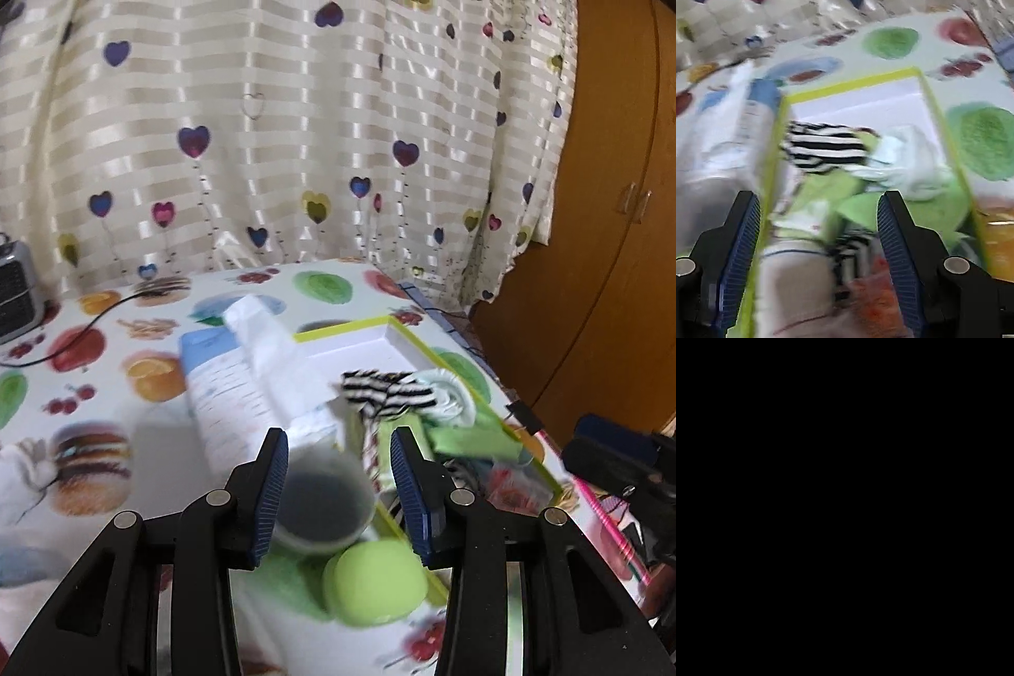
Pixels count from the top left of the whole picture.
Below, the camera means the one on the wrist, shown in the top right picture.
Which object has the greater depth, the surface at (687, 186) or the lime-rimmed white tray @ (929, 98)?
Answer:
the lime-rimmed white tray @ (929, 98)
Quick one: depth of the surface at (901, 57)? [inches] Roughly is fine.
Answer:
17in
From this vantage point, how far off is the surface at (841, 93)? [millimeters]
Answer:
367mm
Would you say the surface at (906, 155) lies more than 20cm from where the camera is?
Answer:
yes
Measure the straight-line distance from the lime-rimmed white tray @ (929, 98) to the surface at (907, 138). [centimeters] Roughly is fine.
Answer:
8cm
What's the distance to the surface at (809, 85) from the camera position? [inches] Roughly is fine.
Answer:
17in
